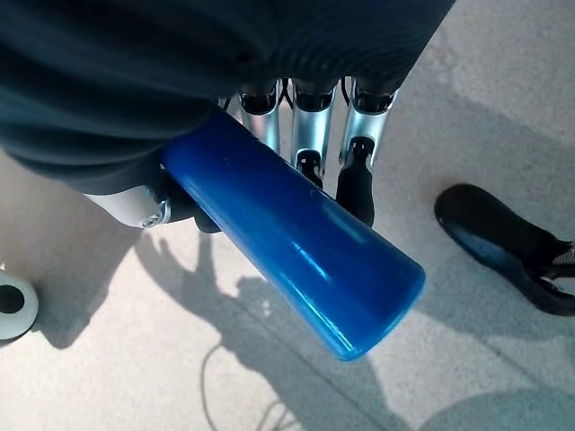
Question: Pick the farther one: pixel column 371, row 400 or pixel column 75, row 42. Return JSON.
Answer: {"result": "pixel column 371, row 400"}

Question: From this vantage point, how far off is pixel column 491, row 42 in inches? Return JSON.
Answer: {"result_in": 19.4}

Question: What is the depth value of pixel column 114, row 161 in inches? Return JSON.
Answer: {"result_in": 2.9}

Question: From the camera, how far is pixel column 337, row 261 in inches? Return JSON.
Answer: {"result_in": 3.2}

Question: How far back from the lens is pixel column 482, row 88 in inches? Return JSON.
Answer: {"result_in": 19.0}

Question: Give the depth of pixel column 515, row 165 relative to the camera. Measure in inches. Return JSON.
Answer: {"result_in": 18.4}

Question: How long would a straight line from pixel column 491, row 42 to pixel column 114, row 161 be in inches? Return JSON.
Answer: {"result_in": 26.3}

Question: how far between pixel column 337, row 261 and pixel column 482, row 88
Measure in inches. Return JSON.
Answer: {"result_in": 22.9}

